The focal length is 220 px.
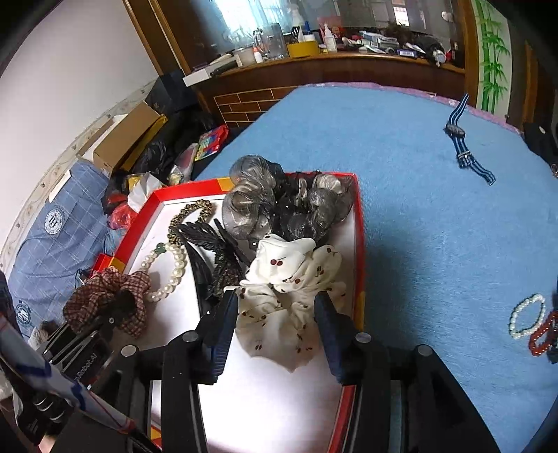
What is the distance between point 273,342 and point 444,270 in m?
0.153

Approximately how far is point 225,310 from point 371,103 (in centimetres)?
45.9

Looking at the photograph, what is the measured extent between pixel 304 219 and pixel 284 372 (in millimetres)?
109

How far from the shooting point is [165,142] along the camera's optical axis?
0.781m

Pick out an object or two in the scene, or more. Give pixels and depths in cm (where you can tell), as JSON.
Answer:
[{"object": "white cherry-print scrunchie", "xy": [289, 278], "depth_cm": 12.9}, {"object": "grey organza scrunchie", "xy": [279, 202], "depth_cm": 16.1}, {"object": "red box", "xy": [361, 244], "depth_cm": 14.6}, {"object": "blue table", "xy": [400, 156], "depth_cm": 23.1}, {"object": "white pearl bracelet", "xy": [526, 313]}, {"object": "brown plaid scrunchie", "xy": [104, 299], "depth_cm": 14.1}]

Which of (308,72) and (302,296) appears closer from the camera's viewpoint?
(302,296)

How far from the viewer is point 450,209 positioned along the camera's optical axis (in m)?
0.169

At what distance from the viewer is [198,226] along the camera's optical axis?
7.29 inches

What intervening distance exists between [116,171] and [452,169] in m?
1.114

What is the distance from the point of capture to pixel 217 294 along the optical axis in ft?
0.462

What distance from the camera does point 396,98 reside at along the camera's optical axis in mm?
343

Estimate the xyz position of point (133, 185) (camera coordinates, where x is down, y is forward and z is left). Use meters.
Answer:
(-0.215, 0.680, 0.552)

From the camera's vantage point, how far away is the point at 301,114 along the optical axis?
0.367m

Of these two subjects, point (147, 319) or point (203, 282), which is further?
point (147, 319)

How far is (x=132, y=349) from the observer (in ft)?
0.210

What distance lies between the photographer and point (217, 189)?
0.243 m

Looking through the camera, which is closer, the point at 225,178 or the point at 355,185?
the point at 355,185

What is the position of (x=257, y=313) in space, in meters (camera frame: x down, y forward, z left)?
(0.045, 0.125, 0.011)
